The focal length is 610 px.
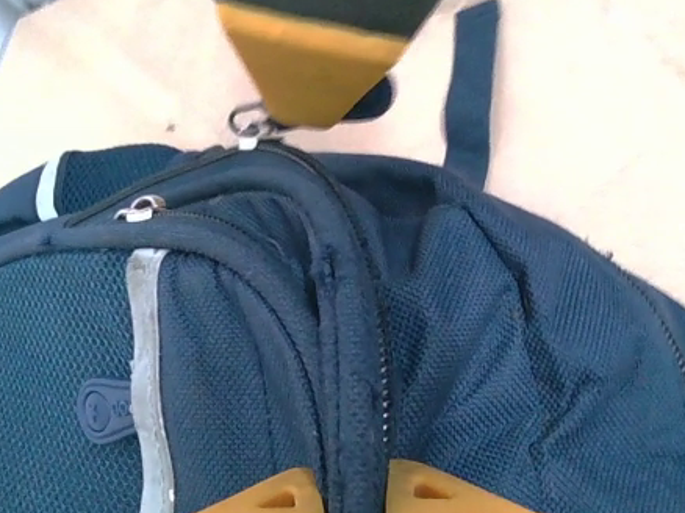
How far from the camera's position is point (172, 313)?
0.13 m

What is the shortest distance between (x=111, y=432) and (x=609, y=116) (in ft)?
0.78

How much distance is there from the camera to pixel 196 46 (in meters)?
0.45

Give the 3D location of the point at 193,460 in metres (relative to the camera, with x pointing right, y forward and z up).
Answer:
(-0.030, 0.123, -0.041)

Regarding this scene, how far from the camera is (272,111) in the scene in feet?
0.47

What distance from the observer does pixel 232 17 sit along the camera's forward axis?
0.366ft

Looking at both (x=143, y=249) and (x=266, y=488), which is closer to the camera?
(x=266, y=488)

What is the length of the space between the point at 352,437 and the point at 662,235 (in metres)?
0.20

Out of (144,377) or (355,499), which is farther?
(144,377)

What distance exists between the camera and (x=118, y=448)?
13.2 centimetres

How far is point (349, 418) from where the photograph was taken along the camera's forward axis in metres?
0.08

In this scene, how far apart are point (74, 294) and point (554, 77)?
24.1 cm

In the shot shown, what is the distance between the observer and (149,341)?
13.1 cm

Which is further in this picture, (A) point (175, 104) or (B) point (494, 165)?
(A) point (175, 104)

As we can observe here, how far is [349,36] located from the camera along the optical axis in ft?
0.37

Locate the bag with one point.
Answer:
(512, 368)

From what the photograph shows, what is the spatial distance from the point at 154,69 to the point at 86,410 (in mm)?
375

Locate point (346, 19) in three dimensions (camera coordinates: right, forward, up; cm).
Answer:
(0.1, 11.0, 4.3)
